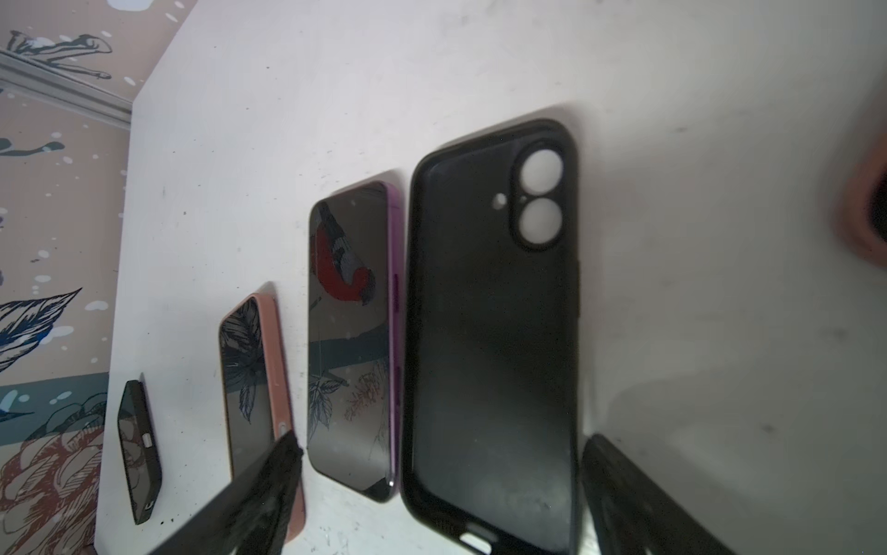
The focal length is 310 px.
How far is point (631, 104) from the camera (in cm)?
10.5
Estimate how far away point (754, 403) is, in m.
0.08
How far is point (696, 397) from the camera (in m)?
0.09
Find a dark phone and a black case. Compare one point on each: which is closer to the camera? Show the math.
Dark phone: at (134, 419), depth ≈ 37.4 cm
Black case: at (488, 471), depth ≈ 12.4 cm
Comparison: 12.4 < 37.4
Answer: black case
